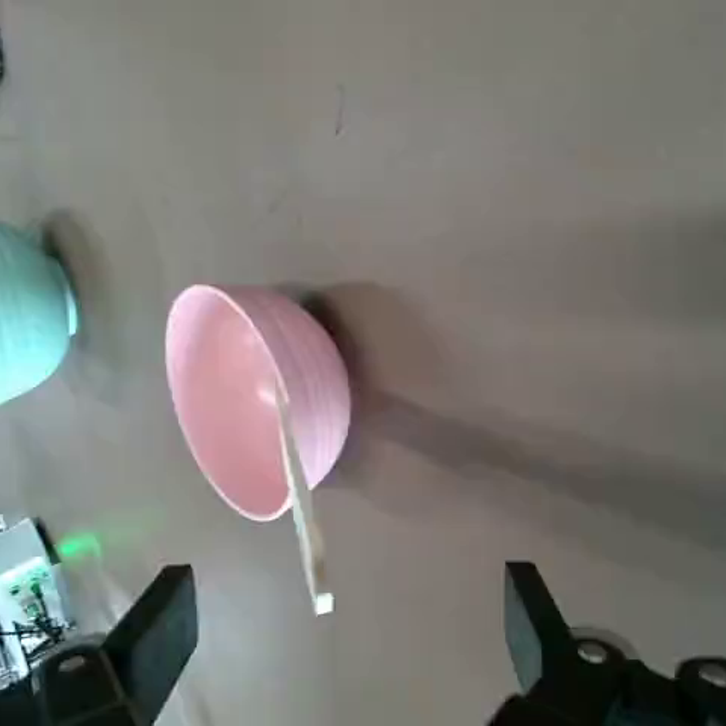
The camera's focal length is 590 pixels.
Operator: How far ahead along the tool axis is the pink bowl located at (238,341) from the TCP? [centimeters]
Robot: Approximately 17.7 centimeters.
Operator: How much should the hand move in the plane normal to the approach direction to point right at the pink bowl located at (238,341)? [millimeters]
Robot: Left 74 millimeters; up 48 millimeters.
